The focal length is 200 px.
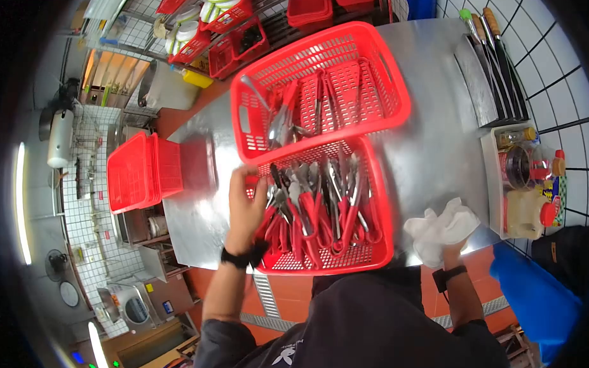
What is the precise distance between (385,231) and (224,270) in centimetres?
35.9

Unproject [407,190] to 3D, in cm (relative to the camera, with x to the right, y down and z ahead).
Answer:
(31.4, 1.9, 47.8)

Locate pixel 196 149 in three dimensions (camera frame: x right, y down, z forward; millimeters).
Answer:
(-507, -177, 907)

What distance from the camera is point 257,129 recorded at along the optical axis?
61.4cm

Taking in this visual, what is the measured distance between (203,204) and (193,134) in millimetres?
377

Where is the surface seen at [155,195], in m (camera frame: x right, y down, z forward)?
(-0.674, 0.051, 0.767)

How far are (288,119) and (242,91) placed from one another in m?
0.183

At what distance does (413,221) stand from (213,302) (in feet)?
1.718

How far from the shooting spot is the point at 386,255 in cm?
40.4

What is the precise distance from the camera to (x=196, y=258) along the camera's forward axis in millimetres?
957

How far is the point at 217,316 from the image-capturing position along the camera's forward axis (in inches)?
12.42

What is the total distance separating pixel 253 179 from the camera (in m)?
0.631

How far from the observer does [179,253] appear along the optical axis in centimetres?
104.9

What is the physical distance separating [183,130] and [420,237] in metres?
1.197

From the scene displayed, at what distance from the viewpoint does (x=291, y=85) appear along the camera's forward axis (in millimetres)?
579

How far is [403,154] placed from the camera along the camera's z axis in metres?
0.478

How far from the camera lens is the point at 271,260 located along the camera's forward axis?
1.913 feet

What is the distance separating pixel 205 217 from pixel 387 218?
0.804 m
